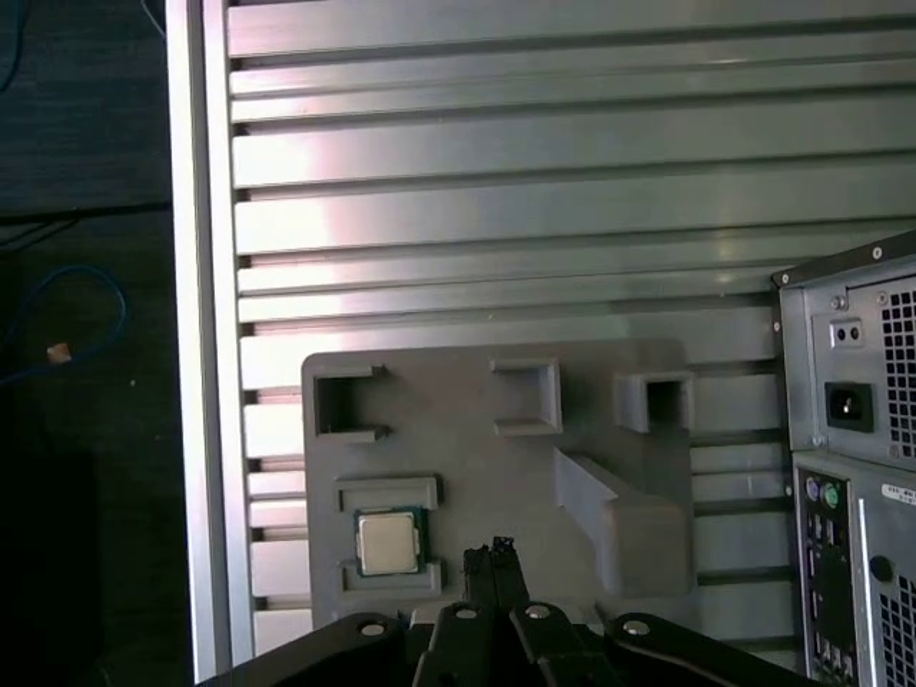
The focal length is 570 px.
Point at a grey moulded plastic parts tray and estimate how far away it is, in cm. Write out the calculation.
Position in the image: (465, 447)
Edge pixels: (310, 489), (691, 481)
Apparent span = √((691 - 310)² + (489 - 481)²) = 381 px
Physical span ≈ 21.7 cm
Distance from the camera = focal length · physical span / apparent span = 570 · 21.7 / 381 = 32.5 cm
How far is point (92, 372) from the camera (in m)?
1.21
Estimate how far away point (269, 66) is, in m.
0.34
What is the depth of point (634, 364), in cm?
32.3
